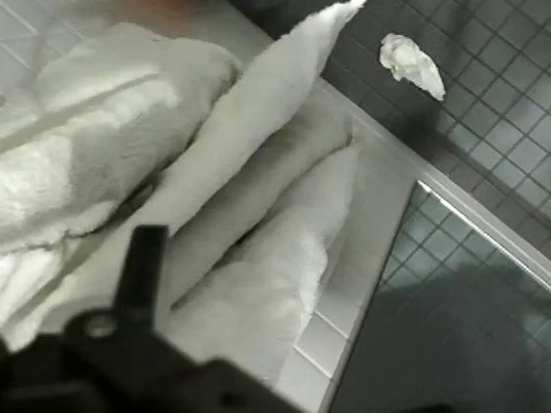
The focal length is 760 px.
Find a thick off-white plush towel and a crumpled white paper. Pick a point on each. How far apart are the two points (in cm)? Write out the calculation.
Thick off-white plush towel: at (18, 180), depth ~ 30.3 cm
Crumpled white paper: at (411, 67), depth ~ 142.2 cm
Difference in the image plane ~ 46.8 cm
Depth difference = 142.2 - 30.3 = 111.9 cm
Total distance = sqrt(difference in the image plane**2 + depth difference**2) = sqrt(46.8**2 + 111.9**2) = 121.3 cm
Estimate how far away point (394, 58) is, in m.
1.425
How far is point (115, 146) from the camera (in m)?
0.377
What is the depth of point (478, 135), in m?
1.437
